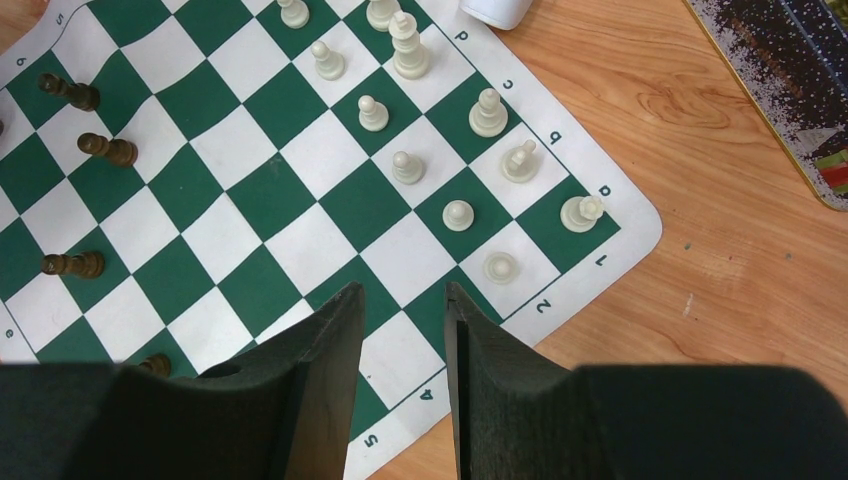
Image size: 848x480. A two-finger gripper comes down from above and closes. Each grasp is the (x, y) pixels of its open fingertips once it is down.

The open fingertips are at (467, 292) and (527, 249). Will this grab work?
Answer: No

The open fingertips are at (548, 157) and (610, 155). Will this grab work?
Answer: No

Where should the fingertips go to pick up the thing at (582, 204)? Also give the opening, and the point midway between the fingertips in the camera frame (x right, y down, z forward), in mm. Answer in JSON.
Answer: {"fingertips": [[547, 218], [614, 208]], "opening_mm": 33, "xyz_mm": [80, -12, 213]}

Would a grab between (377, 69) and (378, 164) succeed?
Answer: No

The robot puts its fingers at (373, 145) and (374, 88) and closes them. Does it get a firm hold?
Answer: Yes

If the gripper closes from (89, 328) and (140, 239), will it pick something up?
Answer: No

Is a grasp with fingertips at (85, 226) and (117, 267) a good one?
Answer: No

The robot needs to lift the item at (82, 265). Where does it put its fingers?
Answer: [[80, 297], [86, 236]]

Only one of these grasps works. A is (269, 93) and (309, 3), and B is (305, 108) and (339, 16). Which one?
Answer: B

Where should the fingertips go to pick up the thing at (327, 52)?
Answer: [[327, 104], [329, 22]]

